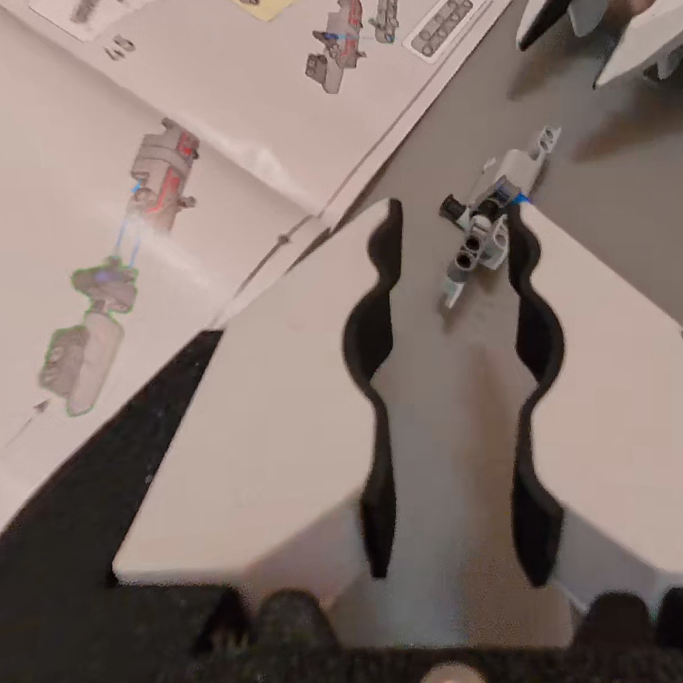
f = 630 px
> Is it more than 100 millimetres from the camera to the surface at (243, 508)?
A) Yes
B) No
B
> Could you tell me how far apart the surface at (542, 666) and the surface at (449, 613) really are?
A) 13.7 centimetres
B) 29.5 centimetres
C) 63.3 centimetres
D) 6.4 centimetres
A
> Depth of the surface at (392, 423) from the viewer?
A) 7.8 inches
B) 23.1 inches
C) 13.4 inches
A
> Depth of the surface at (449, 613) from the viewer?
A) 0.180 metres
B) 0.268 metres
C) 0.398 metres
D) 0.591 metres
A
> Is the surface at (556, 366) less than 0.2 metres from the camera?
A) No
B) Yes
B
